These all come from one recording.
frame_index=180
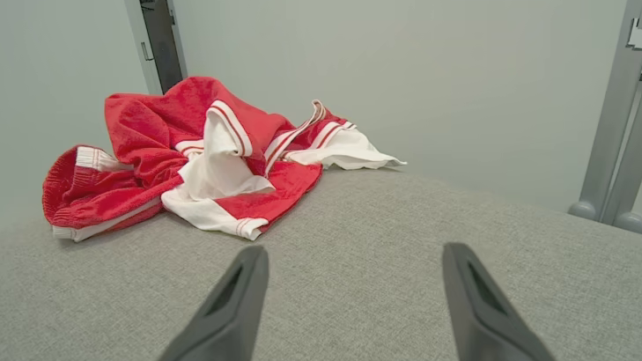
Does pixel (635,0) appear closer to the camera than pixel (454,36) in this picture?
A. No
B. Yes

B

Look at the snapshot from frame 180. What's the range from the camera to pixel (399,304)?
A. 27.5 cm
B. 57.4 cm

A

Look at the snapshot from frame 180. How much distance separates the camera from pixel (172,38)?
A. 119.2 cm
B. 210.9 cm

A

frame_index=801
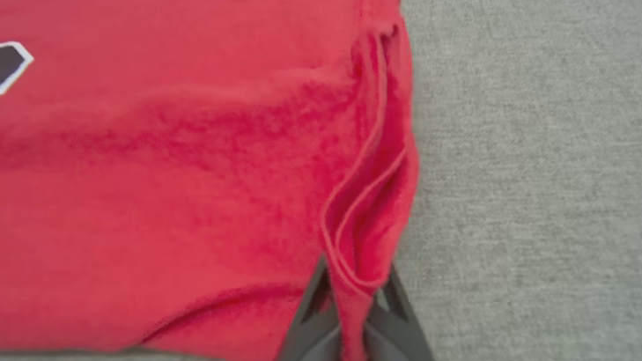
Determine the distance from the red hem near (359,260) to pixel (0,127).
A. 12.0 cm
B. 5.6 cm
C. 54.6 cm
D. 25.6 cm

A

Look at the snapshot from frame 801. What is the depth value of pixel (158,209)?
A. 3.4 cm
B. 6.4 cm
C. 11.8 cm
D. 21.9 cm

C

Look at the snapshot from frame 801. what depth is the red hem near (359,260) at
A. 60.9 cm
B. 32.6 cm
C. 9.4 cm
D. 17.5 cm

C

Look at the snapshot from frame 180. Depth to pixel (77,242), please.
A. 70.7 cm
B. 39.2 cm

B

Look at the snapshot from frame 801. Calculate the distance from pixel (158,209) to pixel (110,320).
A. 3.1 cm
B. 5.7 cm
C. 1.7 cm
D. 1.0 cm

A

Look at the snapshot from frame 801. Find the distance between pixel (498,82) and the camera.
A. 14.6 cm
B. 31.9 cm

A

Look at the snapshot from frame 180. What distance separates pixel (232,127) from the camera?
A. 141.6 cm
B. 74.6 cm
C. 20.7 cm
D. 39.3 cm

D

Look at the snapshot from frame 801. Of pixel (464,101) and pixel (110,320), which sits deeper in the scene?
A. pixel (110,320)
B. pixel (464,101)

B

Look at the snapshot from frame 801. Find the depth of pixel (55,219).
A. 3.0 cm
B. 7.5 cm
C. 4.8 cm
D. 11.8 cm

D

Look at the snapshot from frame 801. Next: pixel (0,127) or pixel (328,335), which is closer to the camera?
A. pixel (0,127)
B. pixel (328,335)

B

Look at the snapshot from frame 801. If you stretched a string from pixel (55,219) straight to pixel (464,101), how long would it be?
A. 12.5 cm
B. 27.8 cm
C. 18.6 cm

A

